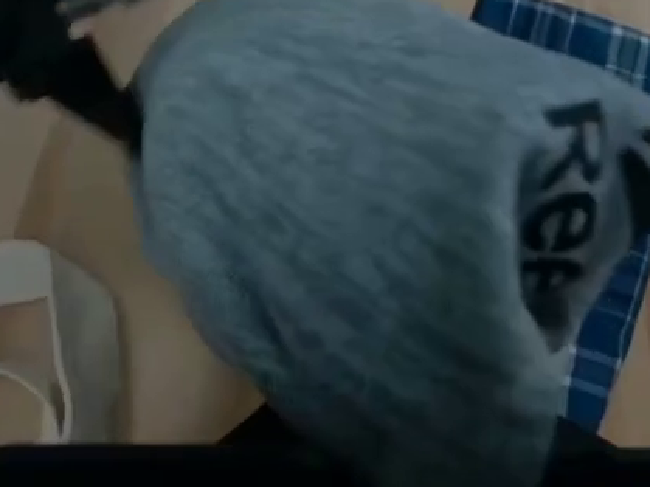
Question: The surface at (x=520, y=484) is how far from the surface at (x=27, y=214)? Round it. Spell it out.
Answer: Thirty centimetres.

Question: Report the depth value at the surface at (x=65, y=152). Round it. Spell it out.
Answer: Thirty centimetres.

Question: depth from camera for the surface at (x=73, y=137)
Round it. Spell it out.
Answer: Thirty centimetres.

Question: Which is nearer to the camera, would you say: the surface at (x=87, y=301) or the surface at (x=520, y=484)?
Answer: The surface at (x=520, y=484).

Question: What margin of depth does the surface at (x=618, y=27) have over the surface at (x=101, y=357)? Round it. Spell it out.
Answer: Six centimetres.

Question: How much distance separates the camera from the surface at (x=27, y=214)? Round it. Spell it out.
Answer: Twenty-eight centimetres.

Question: Taking depth into account, what's the distance between the surface at (x=87, y=301) and the surface at (x=65, y=152)? Round it. Spell it out.
Answer: Nine centimetres.

